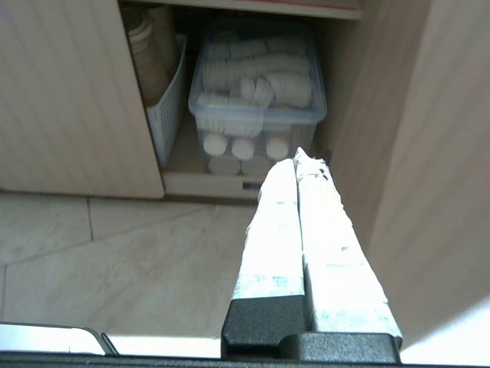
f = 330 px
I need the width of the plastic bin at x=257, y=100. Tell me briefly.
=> Maybe 0.30 m.
